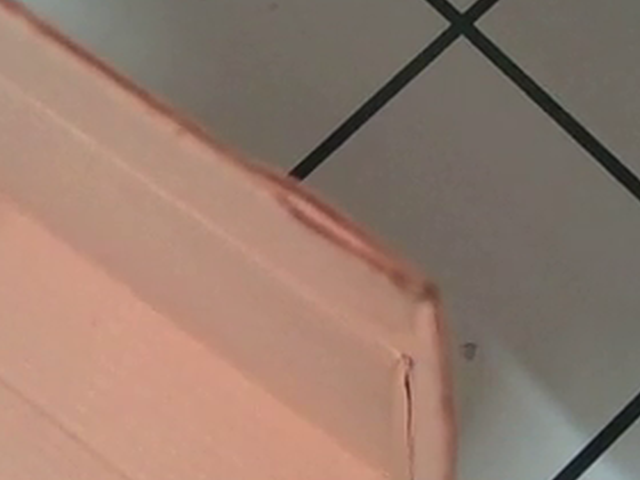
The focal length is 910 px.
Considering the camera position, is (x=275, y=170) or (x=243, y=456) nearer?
(x=243, y=456)

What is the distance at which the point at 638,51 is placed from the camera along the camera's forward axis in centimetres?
22.8

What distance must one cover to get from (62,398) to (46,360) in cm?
1.1

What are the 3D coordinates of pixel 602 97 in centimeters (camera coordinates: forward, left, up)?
(22.7, -7.3, 3.7)

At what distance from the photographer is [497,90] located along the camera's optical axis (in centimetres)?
23.1

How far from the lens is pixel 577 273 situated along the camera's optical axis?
0.719ft

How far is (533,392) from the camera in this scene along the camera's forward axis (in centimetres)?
21.5

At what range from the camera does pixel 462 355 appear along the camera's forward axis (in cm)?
21.9

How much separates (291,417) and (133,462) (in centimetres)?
4.0

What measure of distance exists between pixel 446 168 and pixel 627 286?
0.054m

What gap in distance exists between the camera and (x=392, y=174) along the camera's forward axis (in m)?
0.231

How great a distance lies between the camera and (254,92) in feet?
0.789

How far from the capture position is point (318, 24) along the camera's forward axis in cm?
24.2

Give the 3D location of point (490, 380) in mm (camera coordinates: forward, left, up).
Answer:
(217, -41, -34)

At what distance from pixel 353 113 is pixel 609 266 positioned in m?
0.076

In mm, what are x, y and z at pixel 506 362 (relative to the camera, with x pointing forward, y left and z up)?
(217, -45, -30)

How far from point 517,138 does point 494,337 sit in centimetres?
5.1

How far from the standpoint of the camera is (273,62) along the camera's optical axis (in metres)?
0.242

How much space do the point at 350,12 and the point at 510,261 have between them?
79 mm
